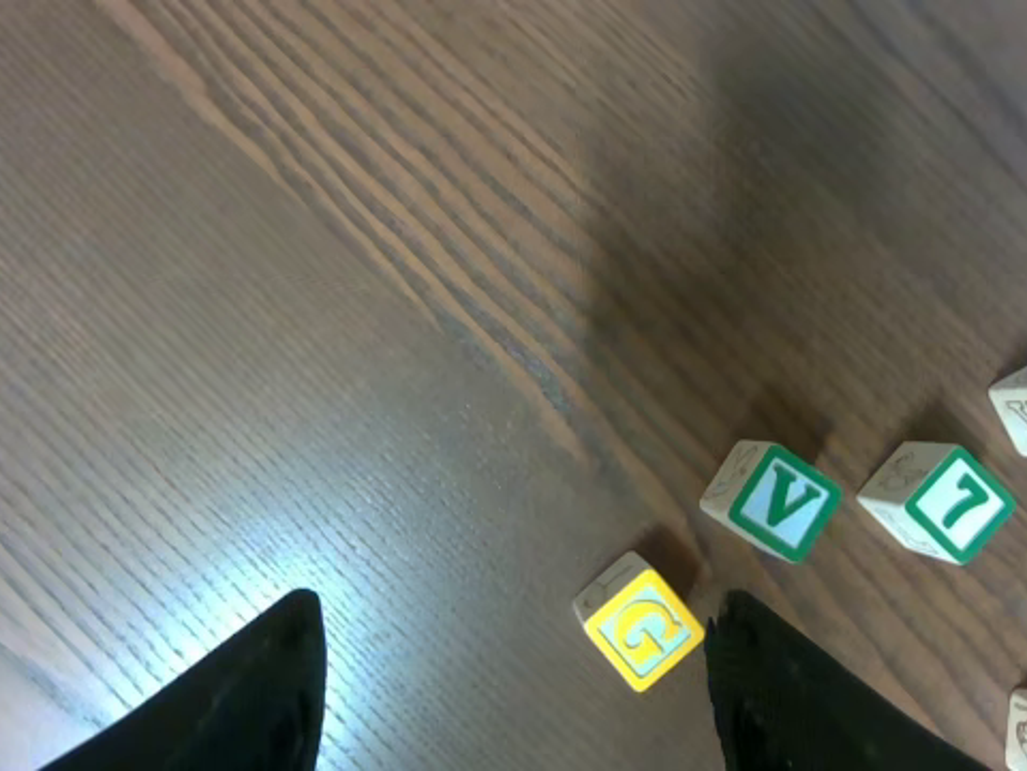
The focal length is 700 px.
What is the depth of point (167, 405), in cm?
25.2
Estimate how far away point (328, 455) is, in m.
0.254
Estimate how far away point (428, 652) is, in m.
0.252
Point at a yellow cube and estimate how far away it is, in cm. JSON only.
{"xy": [642, 628], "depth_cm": 22.6}
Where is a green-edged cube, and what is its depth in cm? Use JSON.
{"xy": [771, 495], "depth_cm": 22.9}
